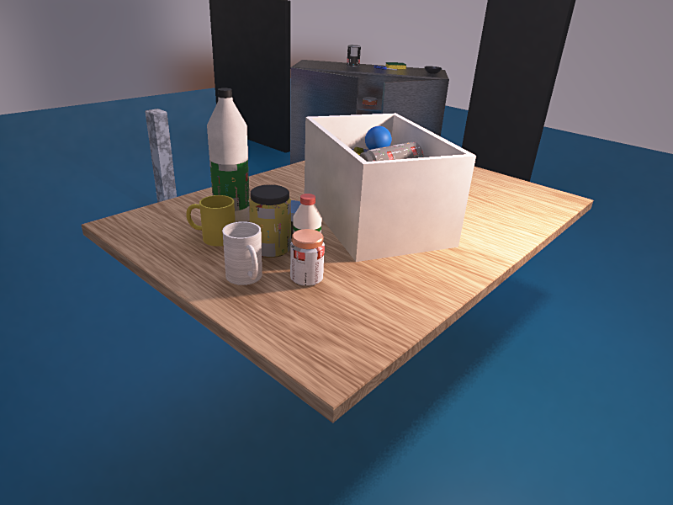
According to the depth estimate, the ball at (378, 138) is 1.199 m from the camera.
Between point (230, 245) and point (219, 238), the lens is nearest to point (230, 245).
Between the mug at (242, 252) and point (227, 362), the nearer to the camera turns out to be the mug at (242, 252).
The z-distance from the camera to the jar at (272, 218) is 1.006 m.
